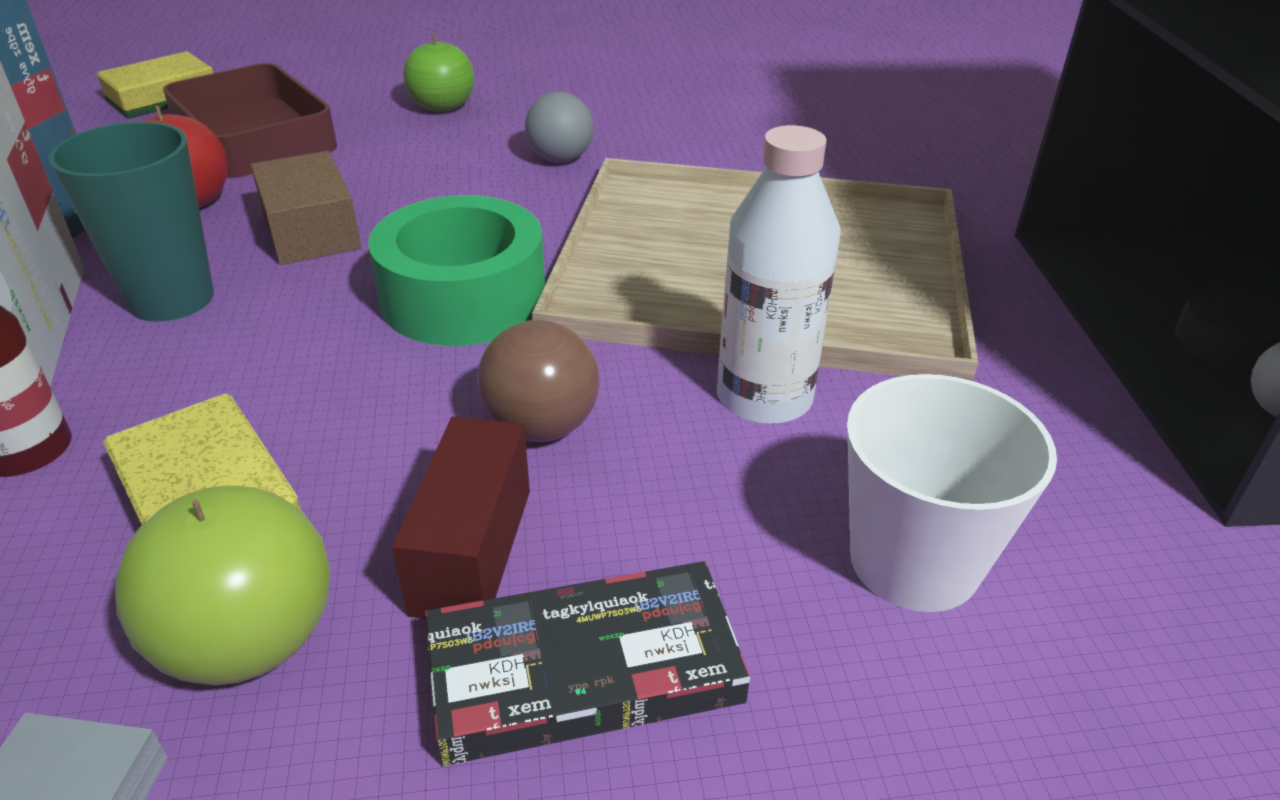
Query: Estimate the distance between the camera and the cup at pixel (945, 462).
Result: Maybe 477mm.
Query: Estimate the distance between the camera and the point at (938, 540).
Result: Maybe 410mm.
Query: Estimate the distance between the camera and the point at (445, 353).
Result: Maybe 605mm.
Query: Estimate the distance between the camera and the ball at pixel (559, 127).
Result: Maybe 776mm.
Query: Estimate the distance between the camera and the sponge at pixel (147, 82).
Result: Maybe 871mm.
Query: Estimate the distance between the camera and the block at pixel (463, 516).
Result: Maybe 432mm.
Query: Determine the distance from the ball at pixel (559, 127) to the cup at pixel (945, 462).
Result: It comes to 444mm.
